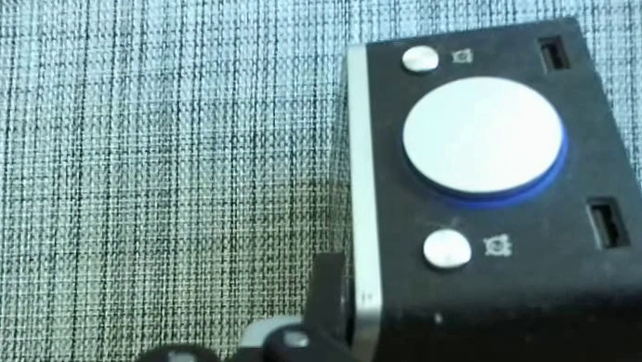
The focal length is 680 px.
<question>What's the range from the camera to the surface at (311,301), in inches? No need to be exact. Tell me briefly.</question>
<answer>The depth of the surface at (311,301) is 5 in.</answer>
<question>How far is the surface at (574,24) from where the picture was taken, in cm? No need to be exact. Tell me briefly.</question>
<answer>The range from the camera to the surface at (574,24) is 18 cm.</answer>
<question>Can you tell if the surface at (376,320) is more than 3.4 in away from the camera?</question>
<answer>Yes.</answer>
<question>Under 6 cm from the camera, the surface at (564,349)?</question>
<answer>No.</answer>
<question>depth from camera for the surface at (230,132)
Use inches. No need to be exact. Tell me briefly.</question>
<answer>The surface at (230,132) is at a depth of 10 in.</answer>
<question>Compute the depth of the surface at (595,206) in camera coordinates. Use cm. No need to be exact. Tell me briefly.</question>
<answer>Looking through the camera, the surface at (595,206) is about 15 cm away.</answer>
